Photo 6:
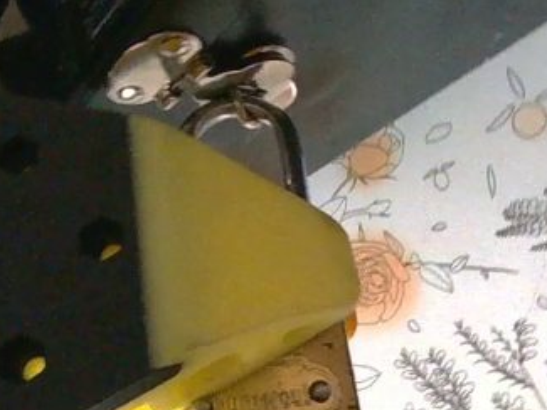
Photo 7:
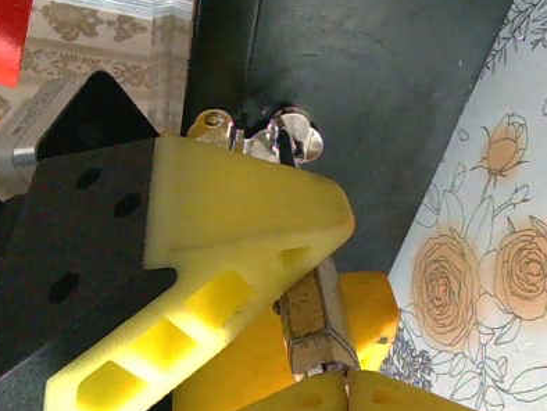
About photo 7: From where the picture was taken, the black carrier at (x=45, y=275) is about 9.6 cm away.
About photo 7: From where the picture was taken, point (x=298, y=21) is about 14.3 cm away.
